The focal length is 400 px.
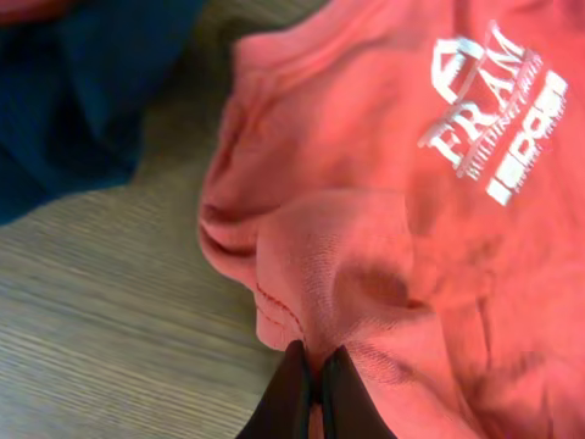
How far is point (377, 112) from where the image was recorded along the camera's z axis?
8.64 inches

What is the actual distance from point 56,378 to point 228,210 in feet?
0.367

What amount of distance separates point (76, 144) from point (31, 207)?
0.031 meters

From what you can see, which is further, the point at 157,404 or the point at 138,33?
the point at 157,404

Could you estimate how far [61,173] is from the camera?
15.3 cm

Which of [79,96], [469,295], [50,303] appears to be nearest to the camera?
[79,96]

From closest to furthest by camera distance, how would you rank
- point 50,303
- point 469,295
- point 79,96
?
point 79,96, point 50,303, point 469,295

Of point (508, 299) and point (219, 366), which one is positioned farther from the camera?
point (508, 299)

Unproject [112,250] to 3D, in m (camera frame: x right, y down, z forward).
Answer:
(-0.088, 0.015, 0.201)

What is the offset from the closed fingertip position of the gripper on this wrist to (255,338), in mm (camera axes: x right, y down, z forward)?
(-25, 27, 110)

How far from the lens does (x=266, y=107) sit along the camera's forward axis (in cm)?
21.4

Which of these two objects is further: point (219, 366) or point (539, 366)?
point (539, 366)

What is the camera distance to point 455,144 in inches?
8.92

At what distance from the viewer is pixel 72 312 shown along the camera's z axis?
0.641 ft

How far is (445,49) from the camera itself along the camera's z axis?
9.14 inches

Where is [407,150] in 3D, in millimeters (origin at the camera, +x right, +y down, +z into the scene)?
(66, -39, 222)

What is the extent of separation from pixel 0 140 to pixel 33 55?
32 mm

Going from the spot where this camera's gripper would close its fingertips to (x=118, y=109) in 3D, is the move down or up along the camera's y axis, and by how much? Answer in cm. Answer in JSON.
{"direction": "up", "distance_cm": 7.6}

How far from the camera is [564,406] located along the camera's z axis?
0.222 meters

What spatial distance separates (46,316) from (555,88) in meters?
0.315

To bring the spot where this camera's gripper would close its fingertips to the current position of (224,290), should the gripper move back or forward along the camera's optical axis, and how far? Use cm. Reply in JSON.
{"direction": "forward", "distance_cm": 11.1}

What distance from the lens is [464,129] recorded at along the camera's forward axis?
228 millimetres

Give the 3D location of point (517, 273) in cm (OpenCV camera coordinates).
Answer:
(13.4, 3.2, 22.6)

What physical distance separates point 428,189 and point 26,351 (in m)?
0.219

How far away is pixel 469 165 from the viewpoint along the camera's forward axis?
22.8cm

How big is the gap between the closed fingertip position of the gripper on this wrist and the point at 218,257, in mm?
116

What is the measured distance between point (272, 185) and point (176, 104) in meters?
0.066
